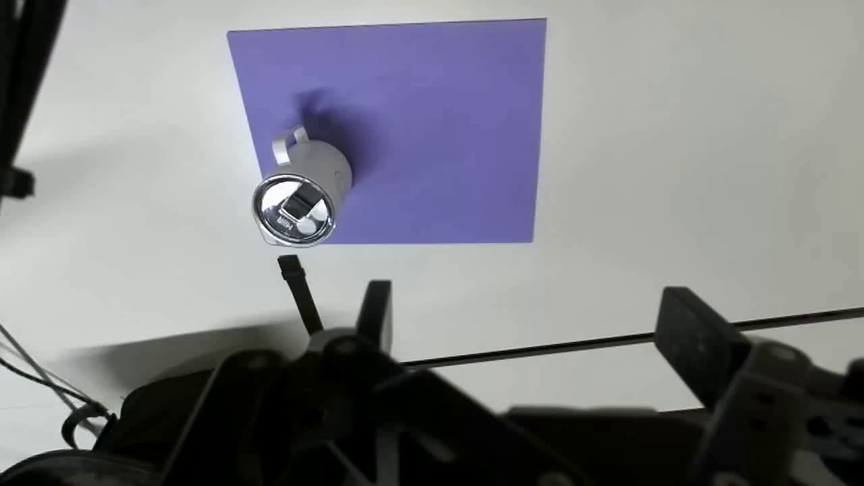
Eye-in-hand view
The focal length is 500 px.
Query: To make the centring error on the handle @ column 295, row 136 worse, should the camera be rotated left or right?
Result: right
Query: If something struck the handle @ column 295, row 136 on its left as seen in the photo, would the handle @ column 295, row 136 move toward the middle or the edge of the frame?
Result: the middle
